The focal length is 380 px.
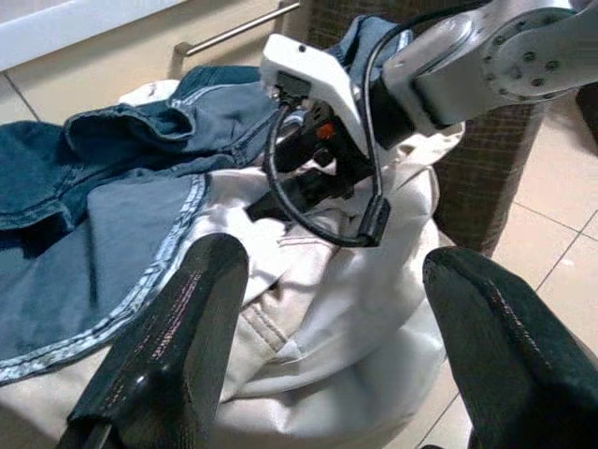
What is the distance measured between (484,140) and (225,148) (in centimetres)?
26.2

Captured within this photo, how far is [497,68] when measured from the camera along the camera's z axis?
203 millimetres

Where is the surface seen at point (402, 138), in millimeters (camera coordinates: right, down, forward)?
(68, -58, 260)

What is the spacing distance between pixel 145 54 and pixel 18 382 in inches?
14.70

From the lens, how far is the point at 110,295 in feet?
0.713

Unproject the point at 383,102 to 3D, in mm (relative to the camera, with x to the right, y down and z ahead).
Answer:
(52, -77, 242)

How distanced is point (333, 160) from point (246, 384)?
0.155 meters

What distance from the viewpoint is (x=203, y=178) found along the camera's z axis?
28.6cm

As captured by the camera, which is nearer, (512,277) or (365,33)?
(512,277)

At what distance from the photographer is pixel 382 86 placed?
24.1 centimetres

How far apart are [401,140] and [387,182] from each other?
0.036 m

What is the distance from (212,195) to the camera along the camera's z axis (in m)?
0.275

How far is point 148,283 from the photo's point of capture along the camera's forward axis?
0.737 feet

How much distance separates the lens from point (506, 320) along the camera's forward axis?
6.6 centimetres

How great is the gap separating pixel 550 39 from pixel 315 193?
0.154 metres

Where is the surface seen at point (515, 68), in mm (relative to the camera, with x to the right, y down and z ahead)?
(113, -82, 200)

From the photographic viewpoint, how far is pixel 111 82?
427mm

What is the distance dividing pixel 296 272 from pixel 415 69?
141 millimetres

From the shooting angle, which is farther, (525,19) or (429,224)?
(429,224)

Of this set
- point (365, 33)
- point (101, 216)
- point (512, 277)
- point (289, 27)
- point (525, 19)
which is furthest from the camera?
point (289, 27)

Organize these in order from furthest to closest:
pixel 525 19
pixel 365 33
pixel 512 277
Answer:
pixel 365 33
pixel 525 19
pixel 512 277

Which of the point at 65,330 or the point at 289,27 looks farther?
the point at 289,27

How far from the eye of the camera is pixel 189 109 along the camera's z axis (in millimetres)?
352
